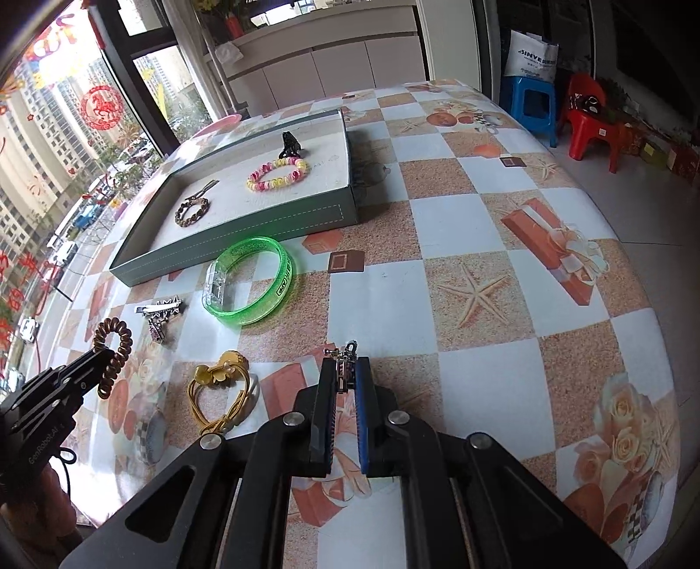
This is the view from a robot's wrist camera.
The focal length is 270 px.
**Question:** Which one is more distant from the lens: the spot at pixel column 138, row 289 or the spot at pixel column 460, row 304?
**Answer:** spot at pixel column 138, row 289

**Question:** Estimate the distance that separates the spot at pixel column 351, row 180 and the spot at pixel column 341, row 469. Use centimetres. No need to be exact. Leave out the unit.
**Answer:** 19

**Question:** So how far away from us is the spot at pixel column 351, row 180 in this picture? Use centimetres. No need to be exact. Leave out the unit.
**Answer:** 19

